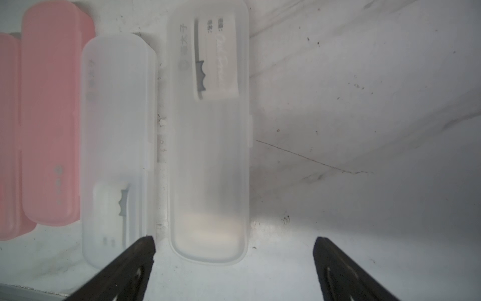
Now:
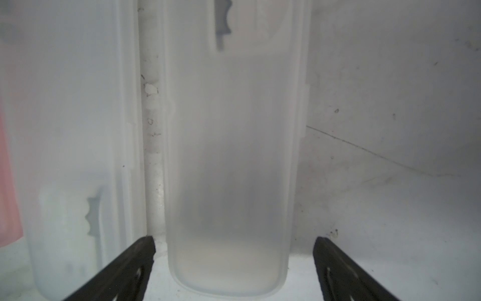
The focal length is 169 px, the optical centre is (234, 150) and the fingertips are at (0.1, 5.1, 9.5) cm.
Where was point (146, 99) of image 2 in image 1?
[160, 128]
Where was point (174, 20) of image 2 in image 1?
[176, 84]
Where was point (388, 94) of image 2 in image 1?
[310, 118]
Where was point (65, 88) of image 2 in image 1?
[115, 123]
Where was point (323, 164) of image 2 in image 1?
[273, 166]
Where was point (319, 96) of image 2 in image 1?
[265, 122]
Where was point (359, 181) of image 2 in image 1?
[299, 178]
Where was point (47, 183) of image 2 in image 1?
[98, 181]
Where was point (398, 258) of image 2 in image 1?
[338, 239]
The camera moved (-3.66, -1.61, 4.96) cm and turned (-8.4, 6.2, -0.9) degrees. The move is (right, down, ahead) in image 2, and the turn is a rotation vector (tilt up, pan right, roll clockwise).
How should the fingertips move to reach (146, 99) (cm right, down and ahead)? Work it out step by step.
Match in image 1: (160, 128)
Lens distortion: small, but non-square pixels can throw off triangulation
Depth by eye ≈ 10.3 cm
Right of the camera ≈ -5.4 cm
Down from the camera ≈ -2.9 cm
From the fingertips = (right, down, depth) - fingertips = (-5.4, -2.9, 10.3) - (0.1, 5.1, 9.5) = (-5.5, -8.0, 0.8) cm
Would the fingertips close on that exact spot? no
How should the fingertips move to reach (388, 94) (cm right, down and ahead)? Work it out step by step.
Match in image 1: (310, 118)
Lens distortion: small
Without the rotation = (310, 118) rotated by (8.4, -6.2, 0.9) degrees = (292, 94)
Shift in x = 292 - 388 = -96 px
Pixels from centre = 292 - 234 = 58 px
Depth = (focal length · move right - pixels from centre · move ahead) / shift = (169 · (-3.66) - 58 · 4.96) / (-96) = (-618.54 - 287.68) / (-96) = -906.22 / (-96) = 9.4 cm
Right of the camera ≈ 8.6 cm
Down from the camera ≈ -2.9 cm
From the fingertips = (right, down, depth) - fingertips = (8.6, -2.9, 9.4) - (0.1, 5.1, 9.5) = (8.5, -8.0, -0.1) cm
Would the fingertips close on that exact spot? no
